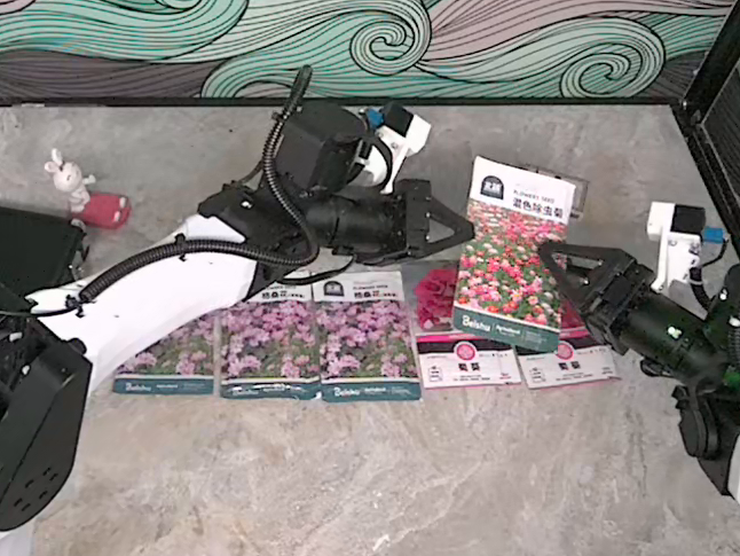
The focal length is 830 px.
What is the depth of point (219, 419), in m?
0.918
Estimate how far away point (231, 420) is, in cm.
91.9
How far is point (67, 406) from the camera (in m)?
0.485
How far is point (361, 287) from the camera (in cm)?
102.2
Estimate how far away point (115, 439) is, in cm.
90.8
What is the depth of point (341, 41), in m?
1.206
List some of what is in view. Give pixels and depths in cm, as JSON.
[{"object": "white rabbit figurine", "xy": [69, 175], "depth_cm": 104.7}, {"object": "pink small case", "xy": [102, 209], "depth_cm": 110.2}]
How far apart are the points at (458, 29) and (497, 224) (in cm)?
45.6
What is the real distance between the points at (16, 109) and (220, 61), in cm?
31.5
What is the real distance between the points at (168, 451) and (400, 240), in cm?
37.2
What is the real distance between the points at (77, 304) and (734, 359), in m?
0.493
